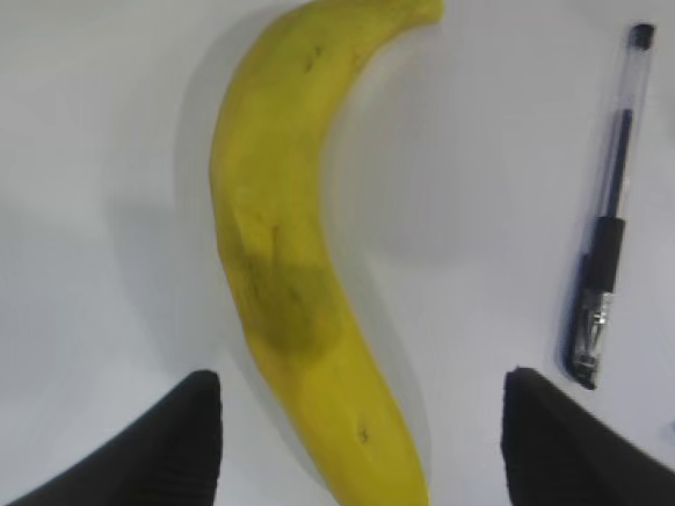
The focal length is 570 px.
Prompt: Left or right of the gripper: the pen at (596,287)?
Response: Right, that's it.

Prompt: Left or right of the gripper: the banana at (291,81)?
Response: Left, that's it.

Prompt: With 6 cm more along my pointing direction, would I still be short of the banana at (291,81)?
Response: Yes

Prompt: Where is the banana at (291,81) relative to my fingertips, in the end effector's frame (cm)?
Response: It's 2.2 cm left, 6.0 cm up and 8.6 cm forward in the gripper's frame.

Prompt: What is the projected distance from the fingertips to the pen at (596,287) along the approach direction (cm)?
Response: About 10.4 cm.

